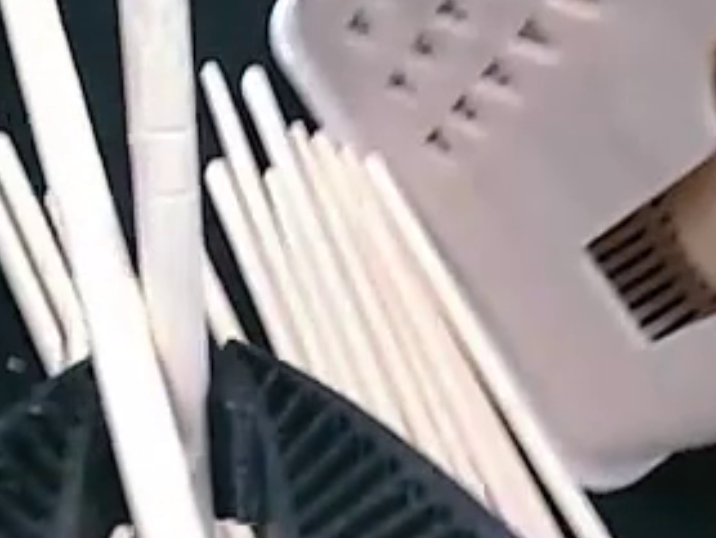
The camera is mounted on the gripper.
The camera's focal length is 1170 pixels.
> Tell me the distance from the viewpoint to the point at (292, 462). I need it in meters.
From the lens, the point at (292, 462) is about 0.111 metres away.
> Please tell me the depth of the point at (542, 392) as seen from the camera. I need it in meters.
Along the camera's viewing axis, the point at (542, 392) is 0.269 metres out.
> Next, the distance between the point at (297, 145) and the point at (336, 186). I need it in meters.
distance from the point at (297, 145) to the point at (336, 186) is roughly 0.014 metres
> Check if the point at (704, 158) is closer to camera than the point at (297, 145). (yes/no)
yes
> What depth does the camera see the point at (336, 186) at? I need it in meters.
By my estimate, the point at (336, 186) is 0.279 metres from the camera.
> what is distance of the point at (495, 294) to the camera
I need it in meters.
Along the camera's viewing axis, the point at (495, 294) is 0.266 metres out.
